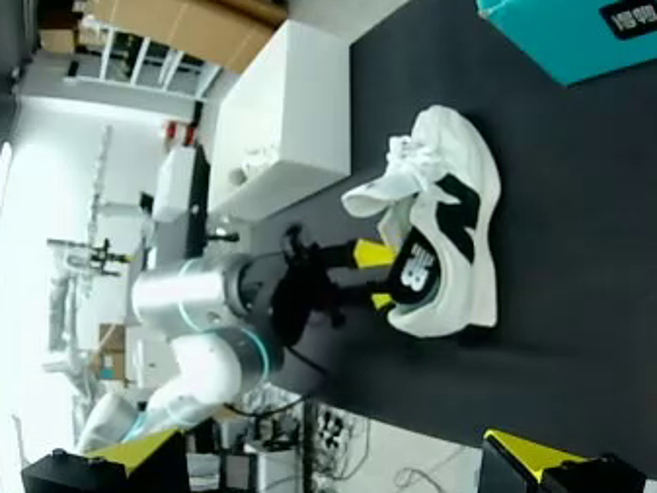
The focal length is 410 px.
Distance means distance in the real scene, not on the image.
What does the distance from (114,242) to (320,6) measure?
329.8cm

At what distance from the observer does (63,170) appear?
13.990 feet

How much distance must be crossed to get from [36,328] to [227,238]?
3424 mm

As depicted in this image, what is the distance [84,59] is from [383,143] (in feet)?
18.009

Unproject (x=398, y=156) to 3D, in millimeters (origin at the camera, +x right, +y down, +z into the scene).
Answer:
(83, -108, 482)

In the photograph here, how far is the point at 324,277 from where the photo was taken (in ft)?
1.523

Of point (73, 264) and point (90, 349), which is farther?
point (90, 349)

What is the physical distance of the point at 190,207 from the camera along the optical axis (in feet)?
5.964

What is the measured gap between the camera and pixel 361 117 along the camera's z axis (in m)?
0.715

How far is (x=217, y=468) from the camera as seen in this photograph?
1948mm

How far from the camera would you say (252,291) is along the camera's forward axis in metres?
0.471

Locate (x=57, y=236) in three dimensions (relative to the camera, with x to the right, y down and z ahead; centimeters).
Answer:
(-320.3, -20.2, 414.9)

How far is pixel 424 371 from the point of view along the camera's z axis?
521 mm

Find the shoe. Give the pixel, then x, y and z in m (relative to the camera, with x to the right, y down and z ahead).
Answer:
(449,223), at (0.129, -0.027, 0.430)

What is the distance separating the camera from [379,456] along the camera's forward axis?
63.91 inches

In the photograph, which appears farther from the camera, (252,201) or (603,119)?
(252,201)

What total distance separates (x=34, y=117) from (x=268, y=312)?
5515mm

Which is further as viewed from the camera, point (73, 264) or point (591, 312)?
point (73, 264)
